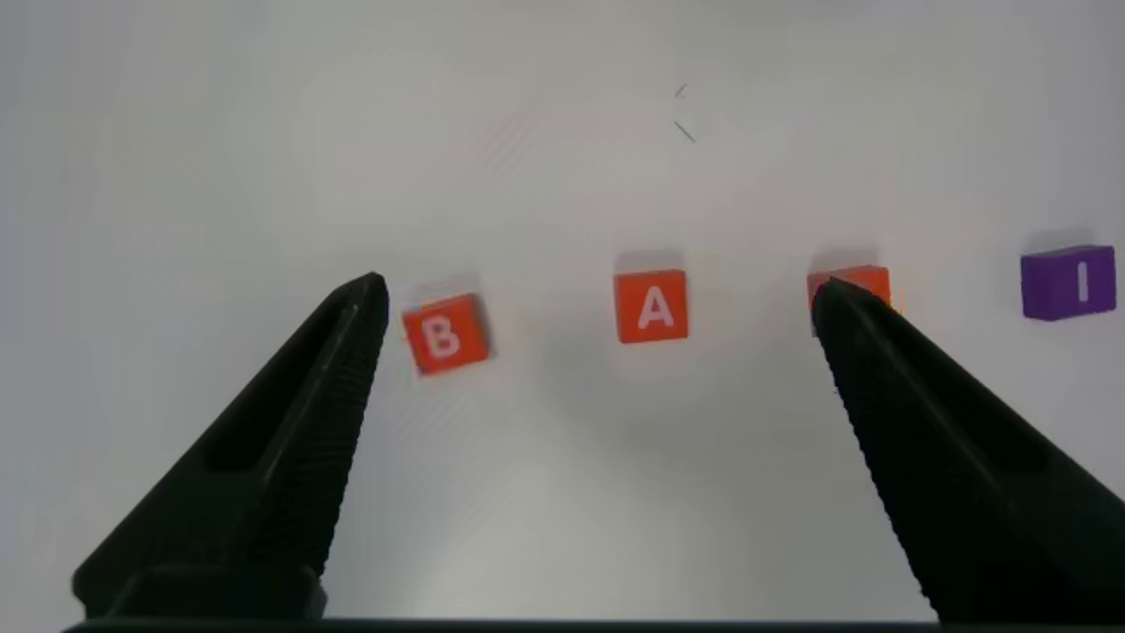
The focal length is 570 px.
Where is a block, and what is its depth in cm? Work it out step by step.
Position in the image: (1067, 278)
Endpoints: (1063, 250), (1074, 314)
Size in the image = sqrt((1074 - 1063)^2 + (314 - 250)^2) = 65 px
Real size ≈ 3.0 cm
Distance from the camera = focal length * real size / size in the image = 570 * 3.0 / 65 = 26.3 cm
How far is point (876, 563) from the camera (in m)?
0.281
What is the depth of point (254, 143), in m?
0.249
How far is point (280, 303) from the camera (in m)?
0.258
